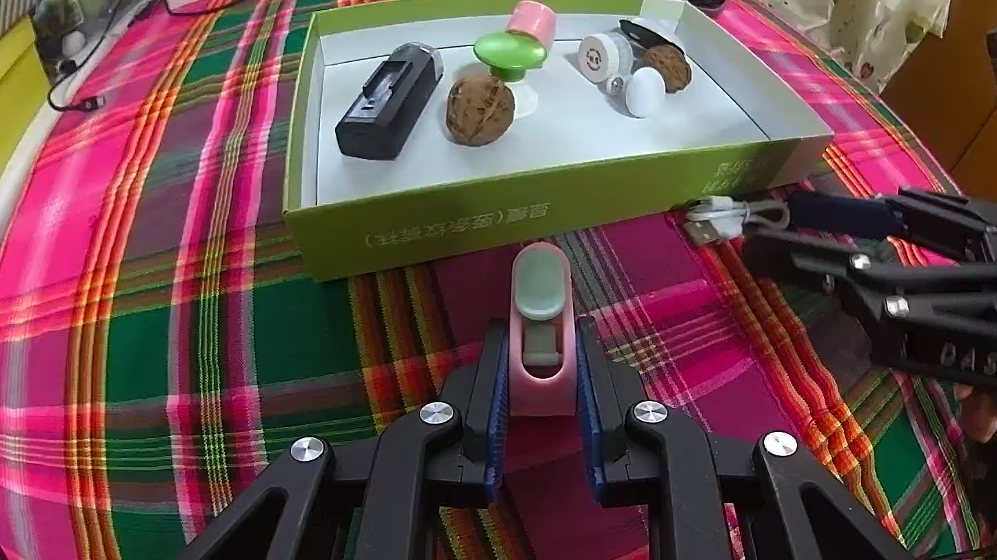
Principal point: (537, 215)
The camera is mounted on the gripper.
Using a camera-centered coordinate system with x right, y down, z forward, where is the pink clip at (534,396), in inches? (-0.1, 1.7, 4.0)
